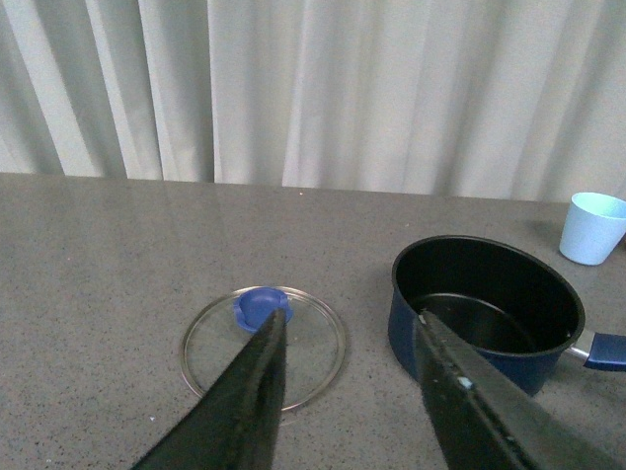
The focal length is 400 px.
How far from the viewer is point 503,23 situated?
57.5 centimetres

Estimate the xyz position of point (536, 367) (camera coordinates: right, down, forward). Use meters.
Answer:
(0.178, 0.106, 0.310)

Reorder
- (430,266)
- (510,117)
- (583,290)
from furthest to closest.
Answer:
1. (510,117)
2. (583,290)
3. (430,266)

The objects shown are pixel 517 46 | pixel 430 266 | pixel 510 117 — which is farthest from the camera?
pixel 510 117

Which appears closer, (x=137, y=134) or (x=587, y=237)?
(x=587, y=237)

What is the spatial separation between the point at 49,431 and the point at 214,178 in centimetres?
50.2

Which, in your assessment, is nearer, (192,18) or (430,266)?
(430,266)

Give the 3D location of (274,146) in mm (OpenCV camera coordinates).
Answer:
(-69, -160, 718)

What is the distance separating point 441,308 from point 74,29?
27.40 inches

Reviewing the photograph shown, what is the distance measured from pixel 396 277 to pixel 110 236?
437 millimetres

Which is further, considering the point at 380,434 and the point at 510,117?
the point at 510,117

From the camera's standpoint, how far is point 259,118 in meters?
0.68

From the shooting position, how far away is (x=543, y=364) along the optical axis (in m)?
0.31

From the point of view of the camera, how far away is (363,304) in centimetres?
46.3

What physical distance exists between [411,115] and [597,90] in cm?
29.2

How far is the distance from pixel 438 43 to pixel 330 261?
1.194ft

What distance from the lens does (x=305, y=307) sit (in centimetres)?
45.2

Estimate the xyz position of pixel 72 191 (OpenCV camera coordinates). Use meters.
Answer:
(-0.442, -0.081, 0.718)

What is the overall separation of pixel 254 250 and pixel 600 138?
1.961ft

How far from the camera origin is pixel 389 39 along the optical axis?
58.9cm

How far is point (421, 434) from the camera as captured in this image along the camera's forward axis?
12.72 inches

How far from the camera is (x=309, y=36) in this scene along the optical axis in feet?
1.93

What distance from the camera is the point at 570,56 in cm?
60.0
